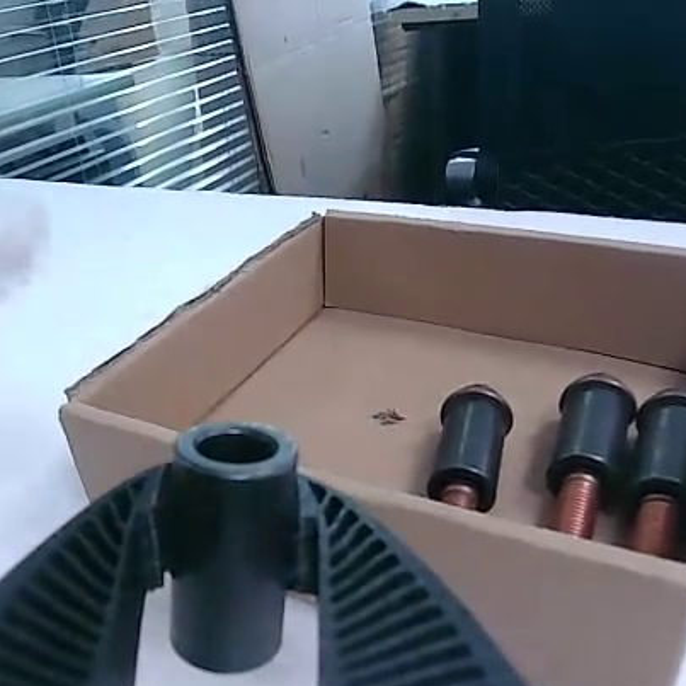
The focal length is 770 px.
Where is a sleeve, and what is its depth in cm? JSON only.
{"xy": [230, 581], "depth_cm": 11.5}
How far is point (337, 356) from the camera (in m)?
0.291
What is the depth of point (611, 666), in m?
0.149
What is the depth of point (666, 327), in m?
0.249
